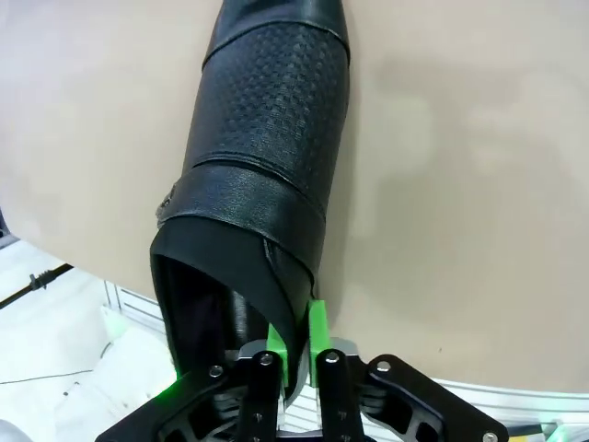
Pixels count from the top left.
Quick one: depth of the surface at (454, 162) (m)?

roughly 0.167m

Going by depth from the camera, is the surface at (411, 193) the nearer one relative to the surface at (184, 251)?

no

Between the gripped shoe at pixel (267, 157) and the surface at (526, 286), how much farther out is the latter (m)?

roughly 0.053m

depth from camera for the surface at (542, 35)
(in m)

roughly 0.121m

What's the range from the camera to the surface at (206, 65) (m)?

roughly 0.147m

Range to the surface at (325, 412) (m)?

roughly 0.079m

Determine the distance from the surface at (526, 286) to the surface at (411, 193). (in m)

roughly 0.099m

